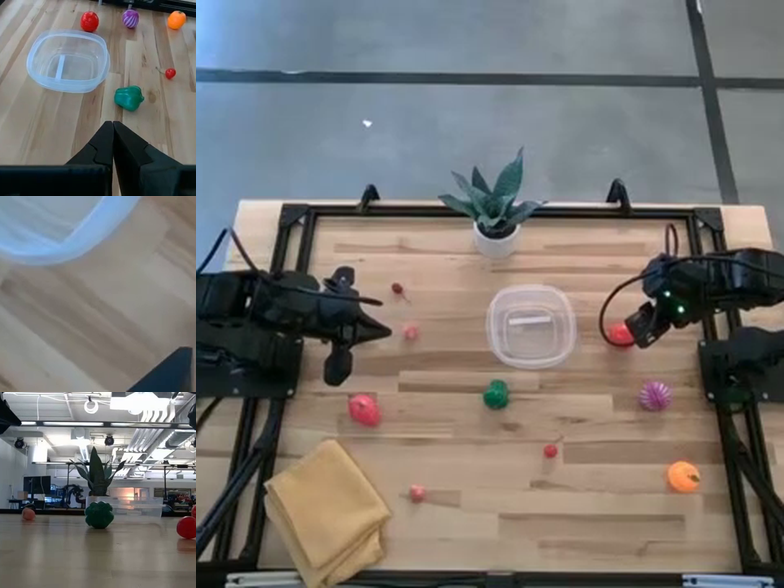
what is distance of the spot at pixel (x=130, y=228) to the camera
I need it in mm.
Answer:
Its depth is about 284 millimetres.
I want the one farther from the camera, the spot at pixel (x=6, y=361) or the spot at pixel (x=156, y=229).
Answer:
The spot at pixel (x=6, y=361), by depth.
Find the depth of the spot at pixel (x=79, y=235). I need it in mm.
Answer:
Maybe 297 millimetres.
